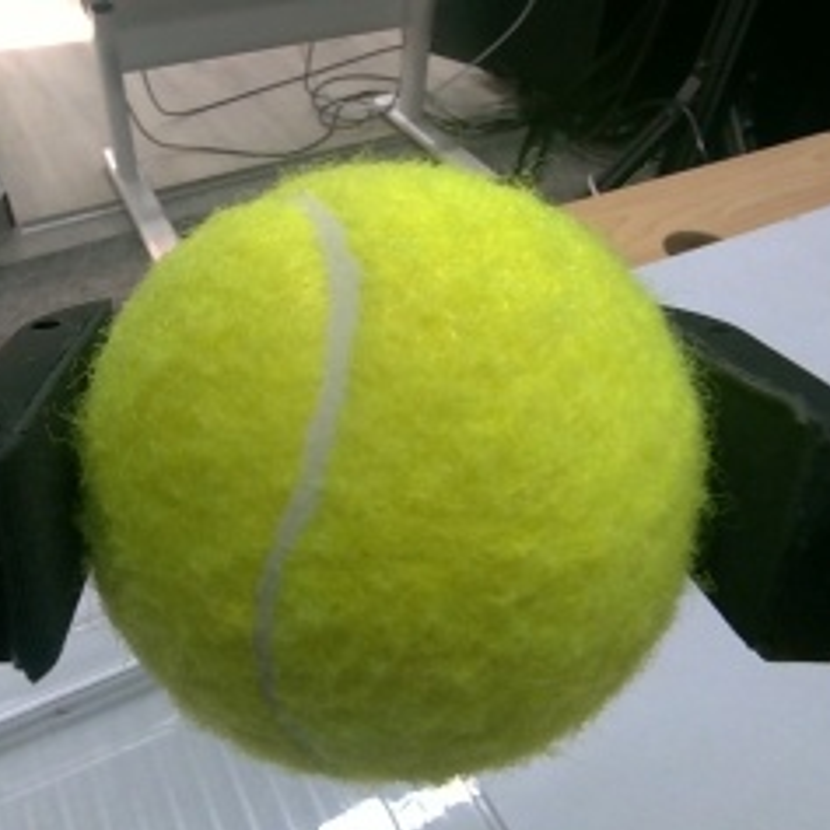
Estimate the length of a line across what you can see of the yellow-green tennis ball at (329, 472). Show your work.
True size ≈ 6.6 cm
Opposite edges: (85, 472), (702, 472)
Apparent size = 702 - 85 = 617 px
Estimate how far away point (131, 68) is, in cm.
159.9
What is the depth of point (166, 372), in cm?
7.6
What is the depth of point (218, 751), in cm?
24.3
